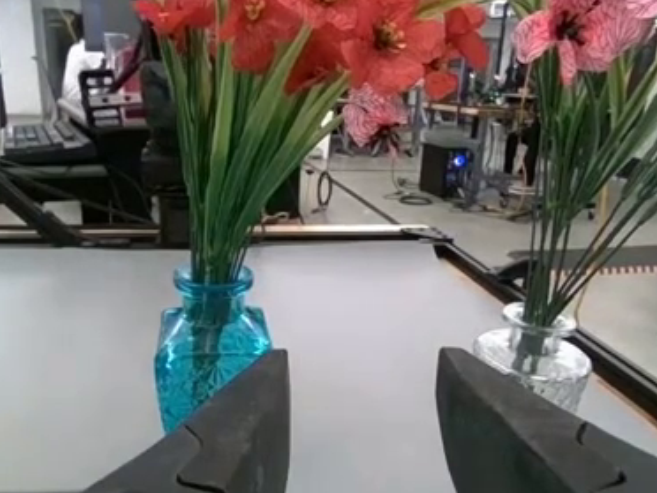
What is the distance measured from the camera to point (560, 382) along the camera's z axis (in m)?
0.352

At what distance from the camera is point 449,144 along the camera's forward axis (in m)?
5.066

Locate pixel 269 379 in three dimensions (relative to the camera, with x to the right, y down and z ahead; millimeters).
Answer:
(-9, 21, 87)

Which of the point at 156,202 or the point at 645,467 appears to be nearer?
the point at 645,467

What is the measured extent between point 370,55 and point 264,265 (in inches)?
21.40

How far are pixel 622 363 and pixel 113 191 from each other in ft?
2.921

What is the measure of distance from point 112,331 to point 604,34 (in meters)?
0.469

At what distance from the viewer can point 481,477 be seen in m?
0.083

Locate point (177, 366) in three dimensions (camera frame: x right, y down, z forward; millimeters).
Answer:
(-85, 68, 317)

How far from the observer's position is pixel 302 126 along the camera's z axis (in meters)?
0.258

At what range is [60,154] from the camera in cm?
109.2

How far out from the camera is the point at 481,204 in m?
5.128

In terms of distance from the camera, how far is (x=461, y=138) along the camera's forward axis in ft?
16.800

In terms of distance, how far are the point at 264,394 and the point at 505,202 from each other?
17.605 ft

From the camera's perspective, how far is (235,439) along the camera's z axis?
67 millimetres

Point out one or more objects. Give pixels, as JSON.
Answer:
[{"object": "clear vase", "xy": [536, 356]}]

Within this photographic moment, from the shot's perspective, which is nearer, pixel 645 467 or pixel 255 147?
pixel 645 467

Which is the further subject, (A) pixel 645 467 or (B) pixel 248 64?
(B) pixel 248 64
